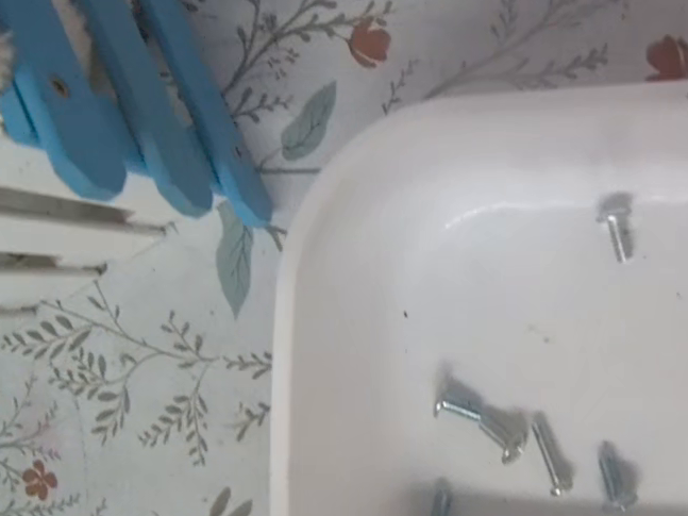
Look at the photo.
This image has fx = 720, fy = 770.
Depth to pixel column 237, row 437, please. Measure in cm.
27.6 cm

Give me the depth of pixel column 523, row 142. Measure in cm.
19.5 cm

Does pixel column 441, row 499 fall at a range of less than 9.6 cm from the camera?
no

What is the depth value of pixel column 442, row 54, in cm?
25.5 cm

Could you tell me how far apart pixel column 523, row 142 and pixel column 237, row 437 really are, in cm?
15.1 cm

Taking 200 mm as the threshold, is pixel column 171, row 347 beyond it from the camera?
yes

